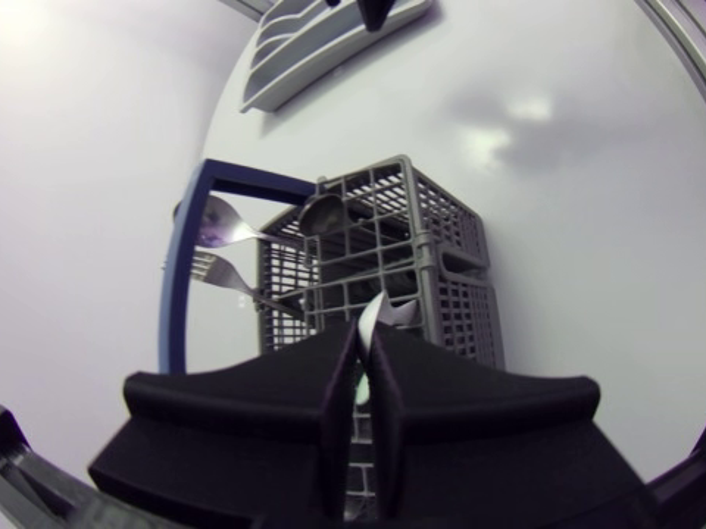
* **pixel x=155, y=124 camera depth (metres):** 0.683
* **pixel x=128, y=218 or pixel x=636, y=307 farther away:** pixel x=128, y=218
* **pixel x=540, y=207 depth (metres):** 0.230
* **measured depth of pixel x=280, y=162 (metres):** 0.486
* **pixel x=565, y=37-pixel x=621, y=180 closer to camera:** pixel x=621, y=180
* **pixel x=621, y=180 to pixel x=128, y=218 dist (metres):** 0.824
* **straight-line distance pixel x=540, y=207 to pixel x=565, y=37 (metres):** 0.179
